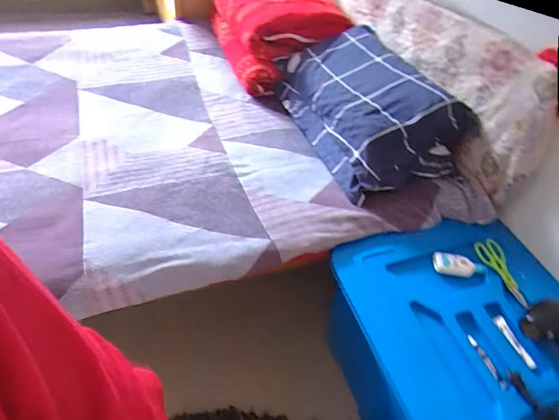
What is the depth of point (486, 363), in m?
0.841
